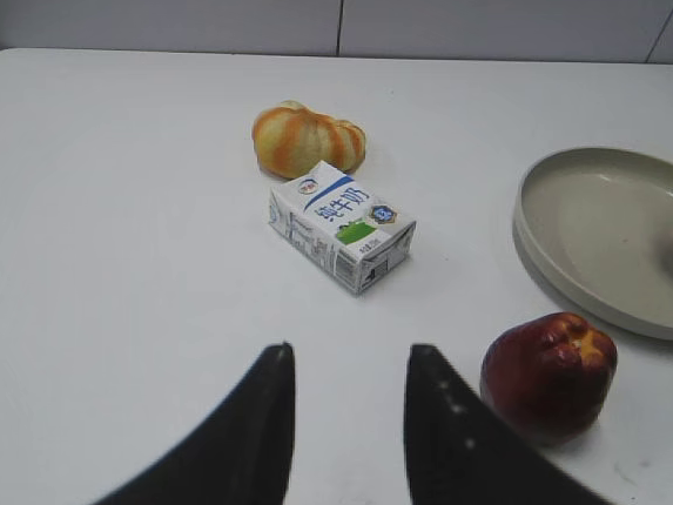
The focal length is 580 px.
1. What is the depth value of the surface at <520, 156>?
roughly 55.4 centimeters
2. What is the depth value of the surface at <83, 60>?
roughly 64.1 centimeters
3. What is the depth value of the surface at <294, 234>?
roughly 44.6 centimeters
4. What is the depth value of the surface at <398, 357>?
roughly 39.0 centimeters
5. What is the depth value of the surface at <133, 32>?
roughly 64.5 centimeters
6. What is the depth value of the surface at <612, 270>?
roughly 45.4 centimeters
